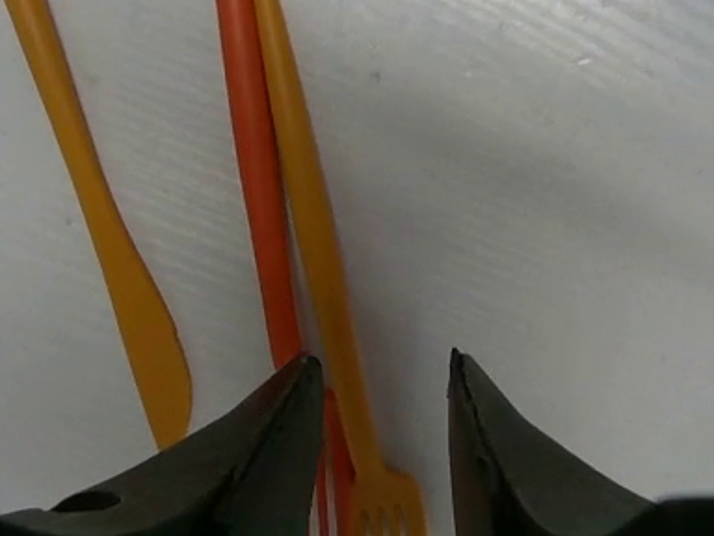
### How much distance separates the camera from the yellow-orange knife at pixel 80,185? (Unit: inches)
7.0 in

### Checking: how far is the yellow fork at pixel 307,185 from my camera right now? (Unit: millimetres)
173 mm

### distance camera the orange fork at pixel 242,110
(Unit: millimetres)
169 mm

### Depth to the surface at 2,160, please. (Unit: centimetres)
18.0 cm

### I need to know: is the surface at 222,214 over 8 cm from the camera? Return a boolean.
True

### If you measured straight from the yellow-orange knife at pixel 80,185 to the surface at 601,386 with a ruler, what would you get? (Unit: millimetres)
139 mm

